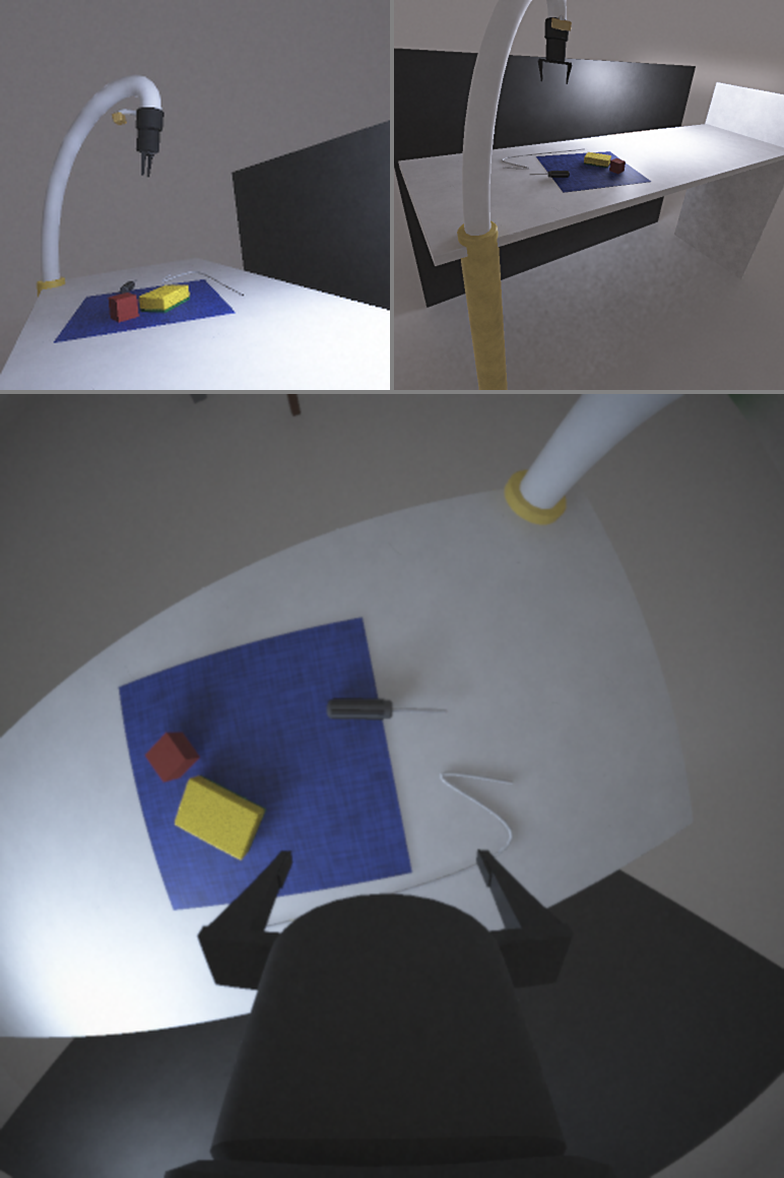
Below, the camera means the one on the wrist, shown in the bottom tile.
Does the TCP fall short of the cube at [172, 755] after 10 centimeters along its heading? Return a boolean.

true

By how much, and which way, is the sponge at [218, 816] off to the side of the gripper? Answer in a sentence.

The off-center distance of the sponge at [218, 816] from the gripper centerline is 19.6 centimeters to the left.

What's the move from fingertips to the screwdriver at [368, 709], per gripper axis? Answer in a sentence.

The end effector reaches the screwdriver at [368, 709] with its fingertips after moving 1.7 centimeters to the left, 2.1 centimeters up and 28.8 centimeters forward.

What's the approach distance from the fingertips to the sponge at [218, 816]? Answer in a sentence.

Depth-wise, along the approach, the sponge at [218, 816] lies in front of the fingers by 25.0 centimeters.

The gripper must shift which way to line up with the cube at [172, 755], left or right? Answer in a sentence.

To reach the cube at [172, 755], the hand has to go left.

